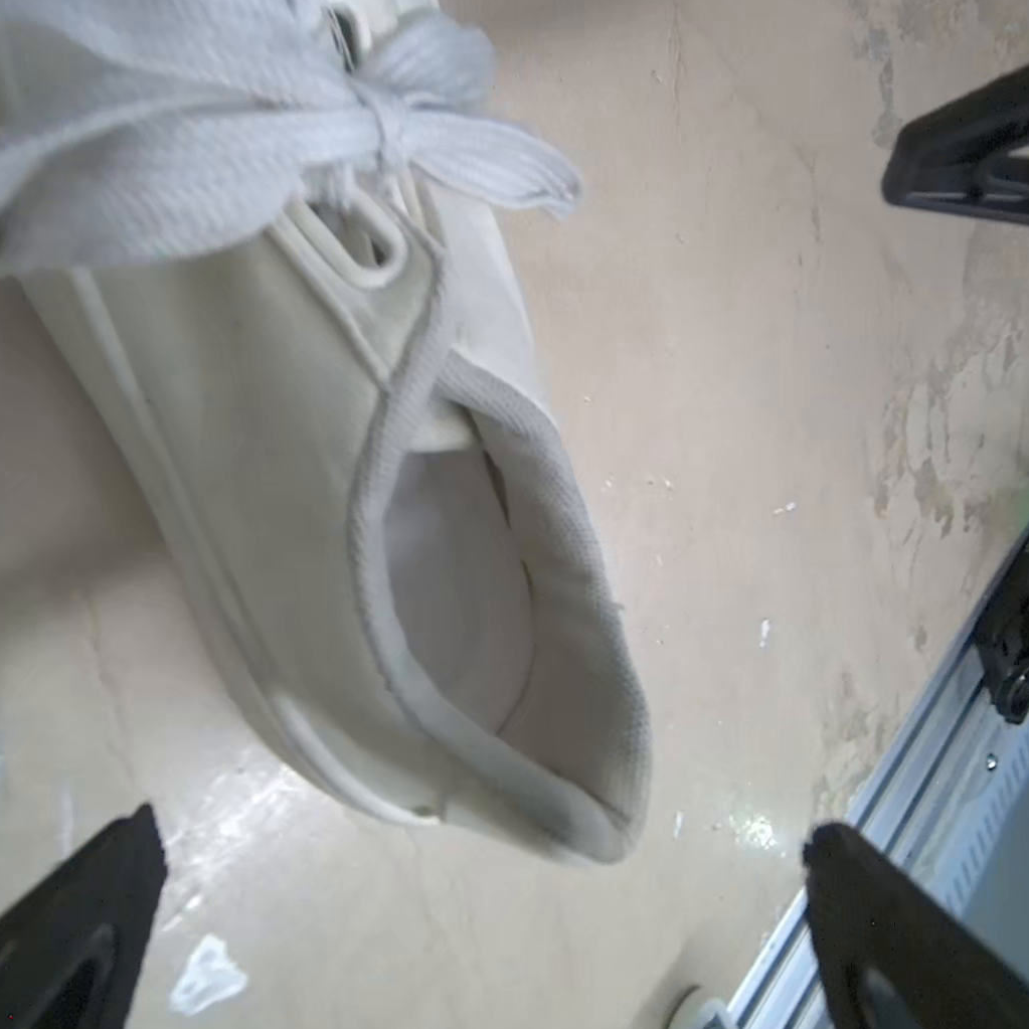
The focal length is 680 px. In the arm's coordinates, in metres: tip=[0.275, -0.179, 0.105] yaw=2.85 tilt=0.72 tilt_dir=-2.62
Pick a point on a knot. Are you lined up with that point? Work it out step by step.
Knot: pixel (389, 112)
Where the gripper would land if lowered straight down: (381, 783)
Offset right in the image: about -0.007 m
Offset up in the image: about 0.103 m
Image right, in the arm's axes = (cos(yaw), sin(yaw)) = (cos(2.85), sin(2.85)) = (-0.958, 0.287)
Image up, in the arm's axes = (-sin(yaw), cos(yaw)) = (-0.287, -0.958)
Move = offset right * image right + offset up * image up = -0.007 * (-0.958, 0.287) + 0.103 * (-0.287, -0.958) = (-0.023, -0.101) m
Target = tip + move = (0.275, -0.179) + (-0.023, -0.101) = (0.252, -0.280) m
Length of the move = sqrt((-0.023)^2 + (-0.101)^2) = 0.104 m
Lined up (within 0.02 m)? 0.104 >= 0.02, so no
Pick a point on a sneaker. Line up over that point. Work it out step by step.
Sneaker: pixel (241, 237)
Where the gripper would land if lowered straight down: (381, 783)
Offset right in the image: about -0.027 m
Offset up in the image: about 0.084 m
Image right, in the arm's axes = (cos(yaw), sin(yaw)) = (cos(2.85), sin(2.85)) = (-0.958, 0.287)
Image up, in the arm's axes = (-sin(yaw), cos(yaw)) = (-0.287, -0.958)
Move = offset right * image right + offset up * image up = -0.027 * (-0.958, 0.287) + 0.084 * (-0.287, -0.958) = (0.002, -0.088) m
Target = tip + move = (0.275, -0.179) + (0.002, -0.088) = (0.277, -0.267) m
Length of the move = sqrt(0.002^2 + (-0.088)^2) = 0.088 m
Lined up already (within 0.02 m)? 0.088 >= 0.02, so no
